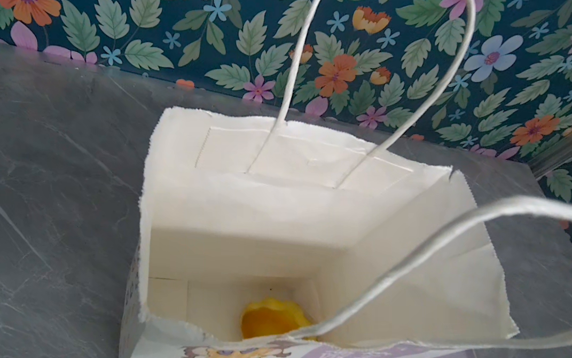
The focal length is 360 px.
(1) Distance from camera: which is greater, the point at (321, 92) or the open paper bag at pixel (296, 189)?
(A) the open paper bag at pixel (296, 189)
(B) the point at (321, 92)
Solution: B
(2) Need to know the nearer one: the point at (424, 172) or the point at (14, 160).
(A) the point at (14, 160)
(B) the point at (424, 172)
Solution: B
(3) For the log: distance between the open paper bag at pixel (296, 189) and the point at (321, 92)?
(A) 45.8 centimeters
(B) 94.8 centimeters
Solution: A
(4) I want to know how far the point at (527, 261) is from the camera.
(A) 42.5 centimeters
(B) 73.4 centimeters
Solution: B
